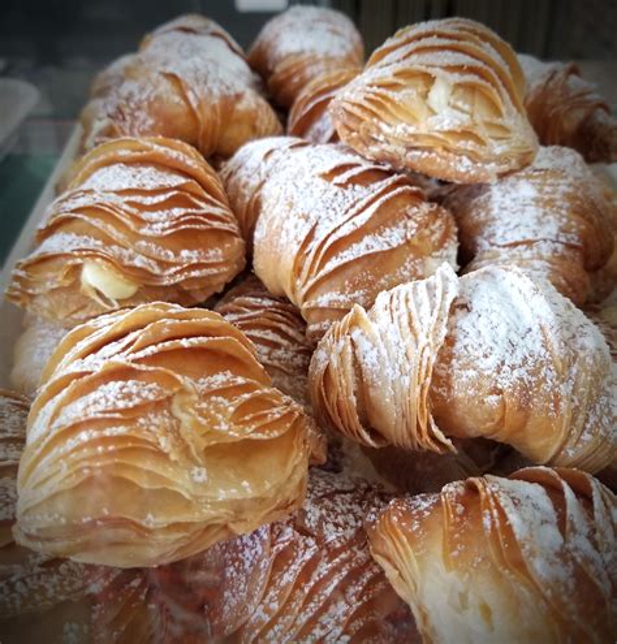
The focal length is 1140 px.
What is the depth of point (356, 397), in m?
0.438
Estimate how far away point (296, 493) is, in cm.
40.3
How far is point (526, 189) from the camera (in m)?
0.515
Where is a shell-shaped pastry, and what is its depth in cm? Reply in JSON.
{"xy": [158, 441], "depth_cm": 38.2}
